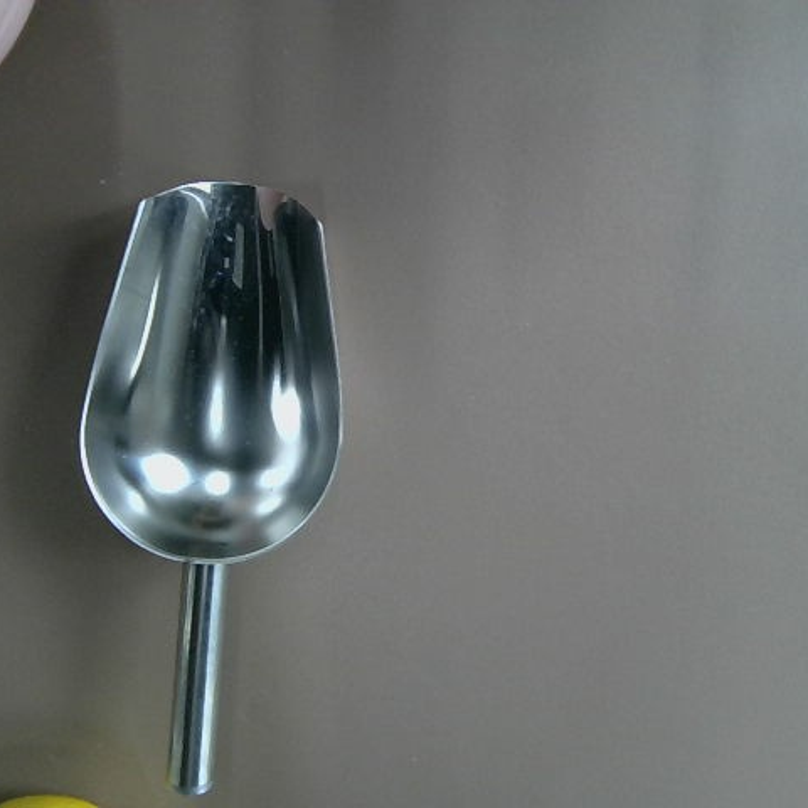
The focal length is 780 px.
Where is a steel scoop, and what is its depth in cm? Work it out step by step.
Position in the image: (212, 408)
Endpoints: (82, 456), (311, 510)
Span in the image = sqrt((311 - 82)^2 + (510 - 456)^2) = 235 px
Actual span ≈ 9.0 cm
Depth = focal length * actual span / span in the image = 780 * 9.0 / 235 = 29.9 cm
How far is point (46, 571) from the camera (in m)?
0.34
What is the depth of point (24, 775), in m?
0.36
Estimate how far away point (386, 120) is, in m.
0.32
